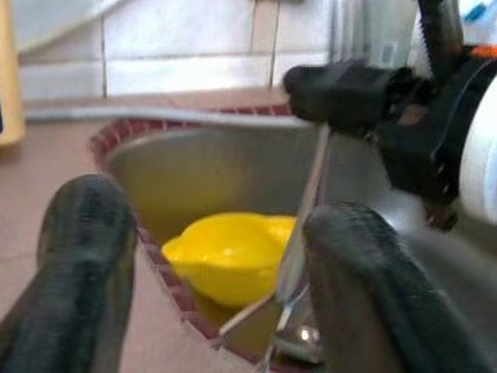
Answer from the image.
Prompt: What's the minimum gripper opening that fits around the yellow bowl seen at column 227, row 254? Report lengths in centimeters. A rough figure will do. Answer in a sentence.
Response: The width of the yellow bowl seen at column 227, row 254 is 9 centimeters.

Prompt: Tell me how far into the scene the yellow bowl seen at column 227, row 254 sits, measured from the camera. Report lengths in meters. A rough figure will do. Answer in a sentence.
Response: Measured from the camera, the yellow bowl seen at column 227, row 254 is 0.48 meters away.

